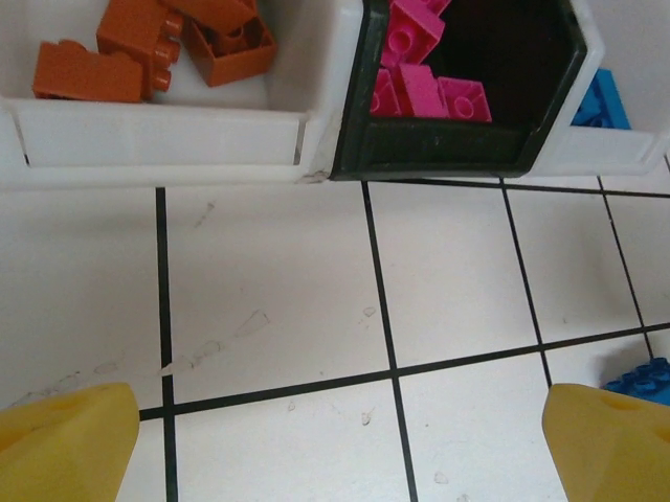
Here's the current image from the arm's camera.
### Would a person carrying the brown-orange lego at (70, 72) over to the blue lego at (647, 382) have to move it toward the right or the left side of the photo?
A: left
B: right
B: right

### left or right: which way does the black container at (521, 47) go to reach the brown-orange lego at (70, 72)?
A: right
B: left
B: left

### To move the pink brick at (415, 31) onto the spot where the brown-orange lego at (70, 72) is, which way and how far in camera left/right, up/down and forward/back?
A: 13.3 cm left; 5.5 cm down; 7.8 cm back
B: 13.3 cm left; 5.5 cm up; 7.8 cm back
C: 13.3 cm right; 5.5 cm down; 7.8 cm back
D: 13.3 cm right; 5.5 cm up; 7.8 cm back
A: 13.3 cm left; 5.5 cm down; 7.8 cm back

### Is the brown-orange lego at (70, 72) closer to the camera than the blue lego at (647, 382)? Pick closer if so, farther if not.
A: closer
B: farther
A: closer

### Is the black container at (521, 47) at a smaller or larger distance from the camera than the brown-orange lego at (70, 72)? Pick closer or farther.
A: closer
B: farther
B: farther

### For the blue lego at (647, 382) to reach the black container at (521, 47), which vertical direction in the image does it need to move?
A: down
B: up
B: up

